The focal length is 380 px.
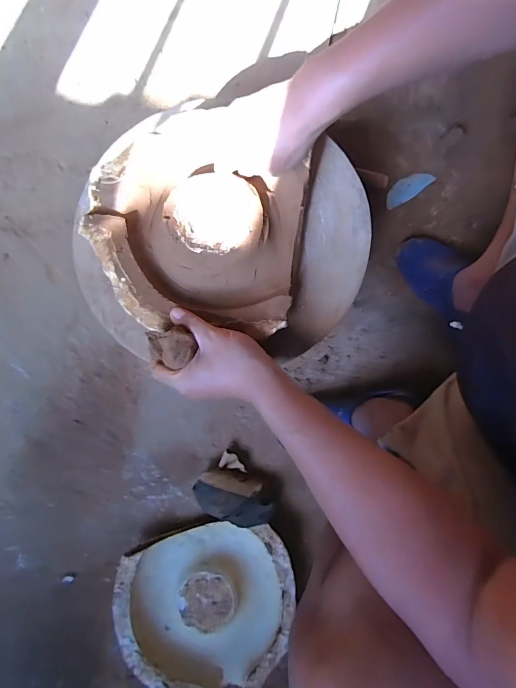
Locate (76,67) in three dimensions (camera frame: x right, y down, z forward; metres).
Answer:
(-0.435, -0.666, 0.846)

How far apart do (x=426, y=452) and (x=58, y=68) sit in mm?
1117

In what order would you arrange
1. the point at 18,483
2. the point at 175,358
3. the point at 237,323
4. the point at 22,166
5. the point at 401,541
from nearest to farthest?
the point at 401,541, the point at 175,358, the point at 237,323, the point at 18,483, the point at 22,166

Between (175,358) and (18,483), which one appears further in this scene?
(18,483)

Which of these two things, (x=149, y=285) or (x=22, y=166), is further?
(x=22, y=166)

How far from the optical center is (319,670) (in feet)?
0.935

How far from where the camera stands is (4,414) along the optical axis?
29.60 inches

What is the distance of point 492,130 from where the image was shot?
75.5 centimetres

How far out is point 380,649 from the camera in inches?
11.42

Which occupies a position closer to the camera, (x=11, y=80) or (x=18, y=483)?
(x=18, y=483)

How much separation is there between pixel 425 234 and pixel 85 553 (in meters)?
0.926

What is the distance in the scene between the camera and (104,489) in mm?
734

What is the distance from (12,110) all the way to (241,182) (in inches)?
30.33

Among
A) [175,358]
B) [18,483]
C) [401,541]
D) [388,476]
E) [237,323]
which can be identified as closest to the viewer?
[401,541]

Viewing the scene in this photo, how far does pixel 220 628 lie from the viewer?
65.6 centimetres

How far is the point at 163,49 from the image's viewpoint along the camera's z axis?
856 millimetres

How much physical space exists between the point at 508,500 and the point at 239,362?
28.1 cm

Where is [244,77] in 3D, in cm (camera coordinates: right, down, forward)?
(-3.3, -63.6, 84.6)

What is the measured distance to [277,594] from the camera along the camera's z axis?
66.0cm

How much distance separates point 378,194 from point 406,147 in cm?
13.8

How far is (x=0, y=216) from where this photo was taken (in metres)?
0.808

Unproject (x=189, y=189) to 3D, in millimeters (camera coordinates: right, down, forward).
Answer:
(-82, -187, 435)

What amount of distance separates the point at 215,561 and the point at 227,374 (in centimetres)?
44.9
